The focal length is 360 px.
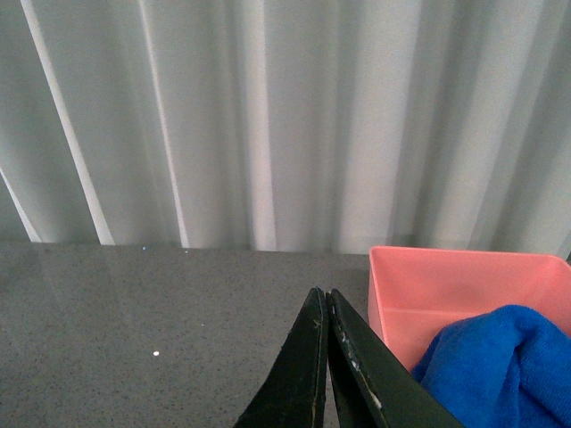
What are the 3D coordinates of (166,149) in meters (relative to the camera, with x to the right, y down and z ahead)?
(-0.192, -0.111, 0.570)

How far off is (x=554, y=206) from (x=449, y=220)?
0.15m

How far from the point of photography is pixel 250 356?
44.8 centimetres

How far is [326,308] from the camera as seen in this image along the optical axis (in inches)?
3.45

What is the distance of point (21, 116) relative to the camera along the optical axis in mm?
578

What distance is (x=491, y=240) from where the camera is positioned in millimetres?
636

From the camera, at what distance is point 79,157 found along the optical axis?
577 mm

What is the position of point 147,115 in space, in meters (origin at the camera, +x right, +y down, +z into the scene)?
(-0.225, -0.168, 0.577)

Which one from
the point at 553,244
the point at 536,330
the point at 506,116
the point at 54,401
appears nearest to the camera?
the point at 536,330

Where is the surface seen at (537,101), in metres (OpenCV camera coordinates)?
(0.358, -0.167, 0.500)

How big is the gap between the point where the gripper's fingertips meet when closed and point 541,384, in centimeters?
35.4

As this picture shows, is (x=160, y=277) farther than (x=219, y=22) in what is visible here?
Yes

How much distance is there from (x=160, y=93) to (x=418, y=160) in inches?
16.20

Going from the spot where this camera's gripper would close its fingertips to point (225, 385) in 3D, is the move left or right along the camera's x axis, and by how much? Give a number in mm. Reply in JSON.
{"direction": "left", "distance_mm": 78}

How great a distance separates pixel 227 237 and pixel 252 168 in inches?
6.60

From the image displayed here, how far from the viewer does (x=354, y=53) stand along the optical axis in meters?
0.49

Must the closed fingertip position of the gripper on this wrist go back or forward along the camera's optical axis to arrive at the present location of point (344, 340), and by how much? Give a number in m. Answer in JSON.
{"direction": "back", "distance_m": 0.023}

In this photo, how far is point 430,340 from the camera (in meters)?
0.47

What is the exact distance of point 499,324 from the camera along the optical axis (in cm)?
35.1

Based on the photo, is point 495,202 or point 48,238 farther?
point 48,238

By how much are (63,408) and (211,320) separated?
0.630 feet

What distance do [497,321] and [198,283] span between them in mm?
418

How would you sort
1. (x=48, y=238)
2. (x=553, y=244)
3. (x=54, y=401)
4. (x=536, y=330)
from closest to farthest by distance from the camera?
(x=536, y=330) < (x=54, y=401) < (x=553, y=244) < (x=48, y=238)

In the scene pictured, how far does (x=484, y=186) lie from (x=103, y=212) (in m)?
0.64

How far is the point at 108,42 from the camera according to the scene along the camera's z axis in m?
0.52

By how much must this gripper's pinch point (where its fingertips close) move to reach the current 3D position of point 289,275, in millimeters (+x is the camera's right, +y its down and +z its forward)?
(-2, 72, 491)

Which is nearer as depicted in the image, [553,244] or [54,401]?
[54,401]
